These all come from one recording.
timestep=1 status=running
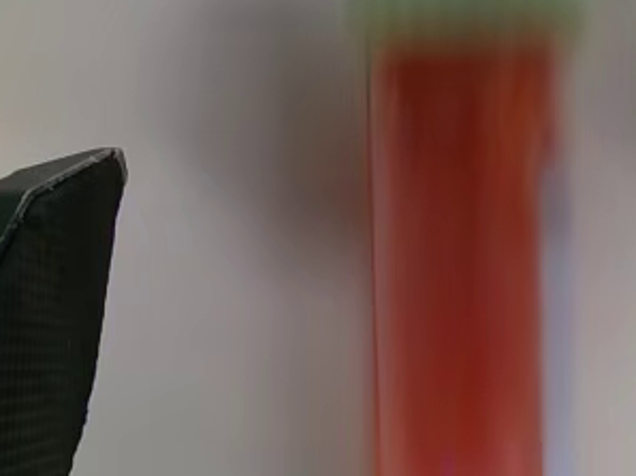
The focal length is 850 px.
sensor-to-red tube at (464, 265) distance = 0.119 meters.
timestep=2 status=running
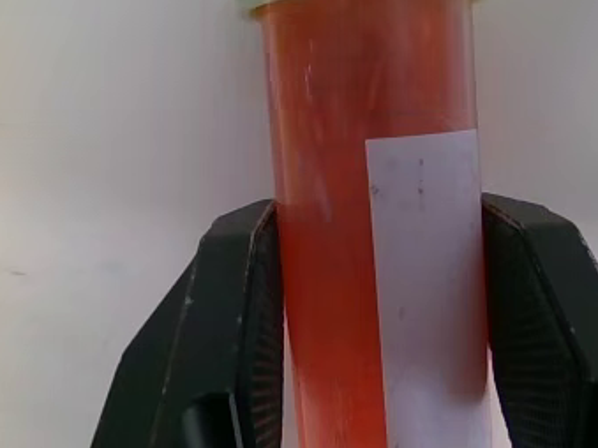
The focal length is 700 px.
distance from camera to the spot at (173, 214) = 0.116 meters.
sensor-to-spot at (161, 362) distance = 0.070 meters.
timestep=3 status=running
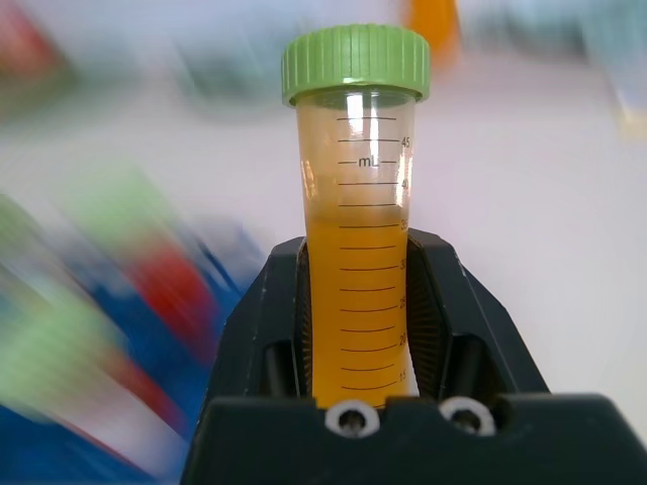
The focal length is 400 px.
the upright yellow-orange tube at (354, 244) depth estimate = 0.085 meters.
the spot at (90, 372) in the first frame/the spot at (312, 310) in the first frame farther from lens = The spot at (312, 310) in the first frame.
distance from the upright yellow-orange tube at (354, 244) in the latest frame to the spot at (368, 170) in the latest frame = 0.016 meters.
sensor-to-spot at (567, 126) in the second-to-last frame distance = 0.102 meters.
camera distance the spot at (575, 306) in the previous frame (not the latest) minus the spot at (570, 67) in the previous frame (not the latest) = -0.029 meters.
